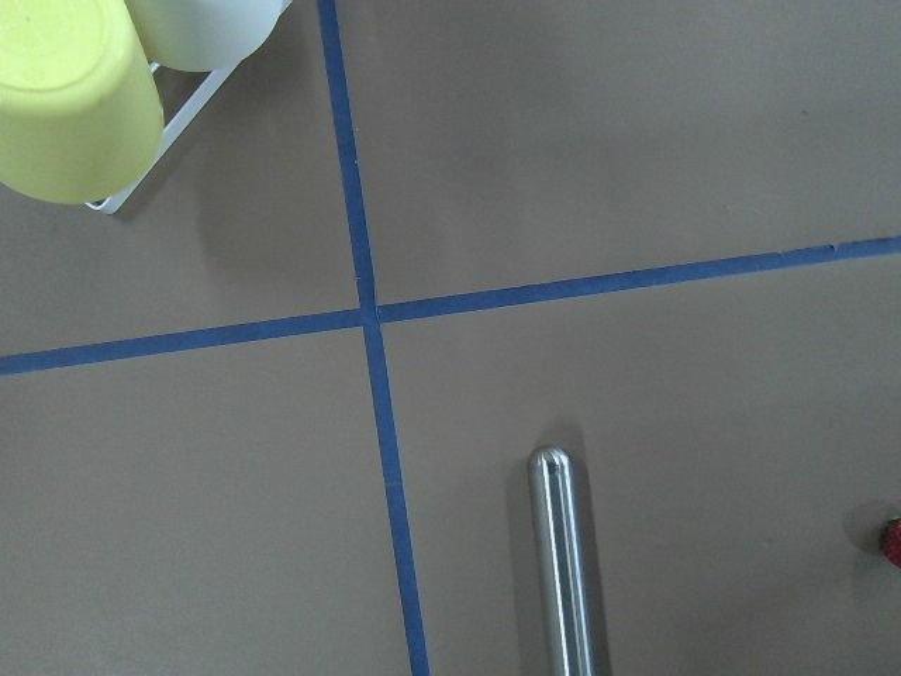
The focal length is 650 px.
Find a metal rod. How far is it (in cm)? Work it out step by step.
Pixel: (555, 514)
Endpoints: (539, 564), (581, 559)
Size in the image = sqrt((581 - 539)^2 + (564 - 559)^2) = 42 px
Actual size: about 2.3 cm
Distance from the camera = focal length * actual size / size in the image = 650 * 2.3 / 42 = 35.6 cm
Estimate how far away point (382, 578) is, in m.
0.36
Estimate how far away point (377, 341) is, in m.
0.36
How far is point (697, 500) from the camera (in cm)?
37.1
